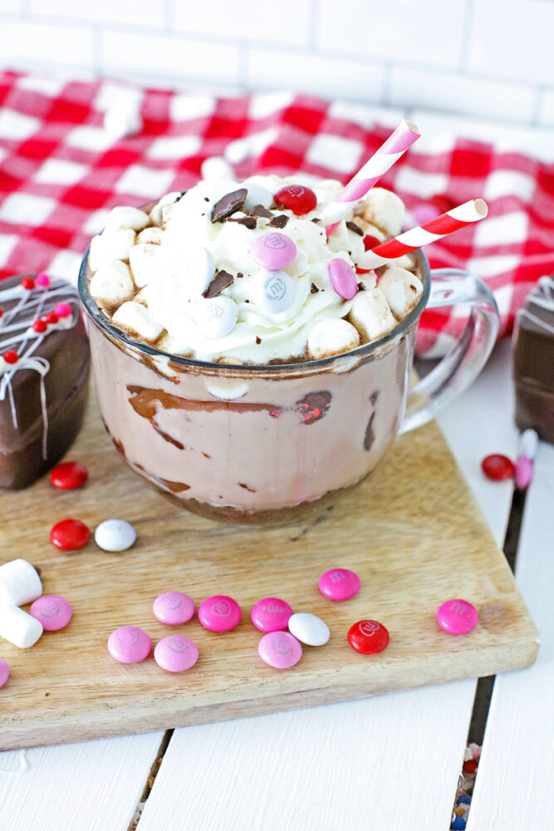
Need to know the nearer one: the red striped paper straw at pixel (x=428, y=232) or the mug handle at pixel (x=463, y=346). That would be the red striped paper straw.
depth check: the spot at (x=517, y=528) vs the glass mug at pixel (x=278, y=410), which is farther the spot at (x=517, y=528)
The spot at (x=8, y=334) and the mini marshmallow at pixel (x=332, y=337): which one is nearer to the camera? It's the mini marshmallow at pixel (x=332, y=337).
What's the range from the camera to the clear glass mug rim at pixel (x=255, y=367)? Close to 39.6 cm.
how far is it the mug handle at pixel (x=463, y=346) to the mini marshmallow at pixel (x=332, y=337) I'd say 10.3 cm.
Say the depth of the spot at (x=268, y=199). I'd estimate 43.9 cm.
